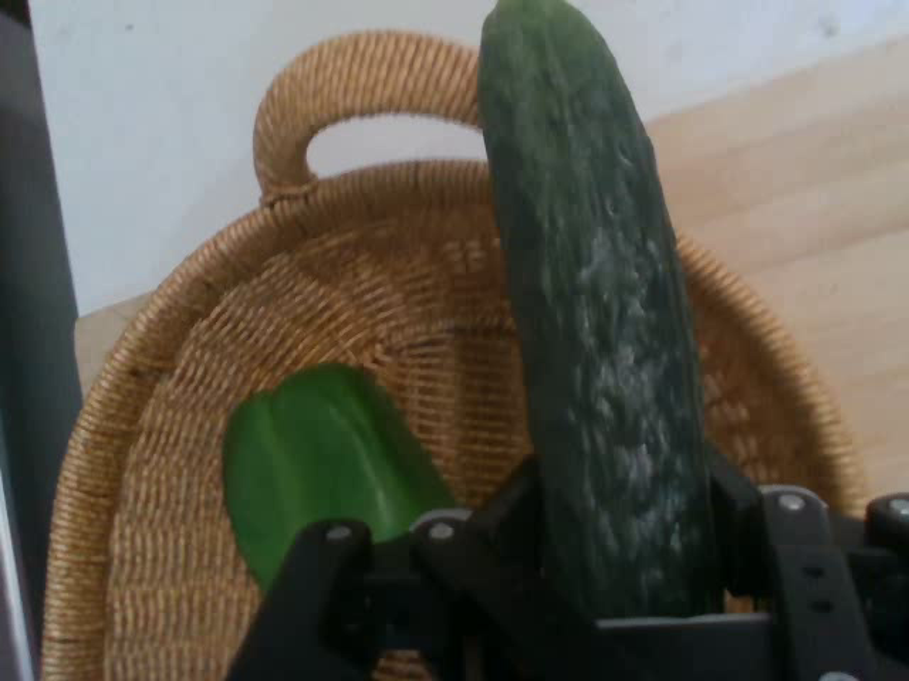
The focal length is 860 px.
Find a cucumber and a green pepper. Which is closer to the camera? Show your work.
Cucumber: at (604, 327), depth ≈ 14.6 cm
Green pepper: at (328, 460), depth ≈ 28.5 cm
Depths: 14.6 < 28.5
Closer: cucumber
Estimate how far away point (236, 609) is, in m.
0.33
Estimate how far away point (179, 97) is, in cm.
38.3
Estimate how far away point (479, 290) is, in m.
0.32
